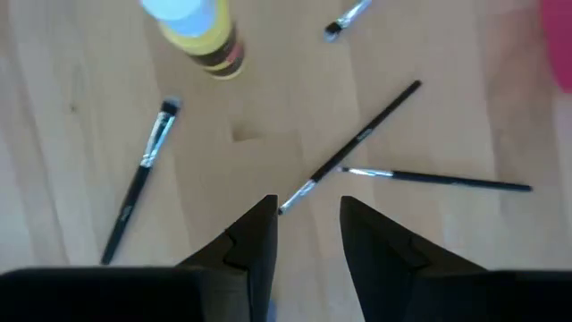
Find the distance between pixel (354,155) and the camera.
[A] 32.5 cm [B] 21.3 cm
[B]
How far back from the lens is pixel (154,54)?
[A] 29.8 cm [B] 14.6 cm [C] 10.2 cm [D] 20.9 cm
[D]
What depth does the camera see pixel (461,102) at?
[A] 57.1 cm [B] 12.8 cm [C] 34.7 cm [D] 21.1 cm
[D]
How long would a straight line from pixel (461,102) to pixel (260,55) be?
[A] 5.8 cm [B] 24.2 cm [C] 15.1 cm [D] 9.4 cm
[C]
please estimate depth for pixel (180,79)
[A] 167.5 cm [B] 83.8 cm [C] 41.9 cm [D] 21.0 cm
[D]
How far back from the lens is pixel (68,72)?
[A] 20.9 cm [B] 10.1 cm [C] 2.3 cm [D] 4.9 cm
[A]
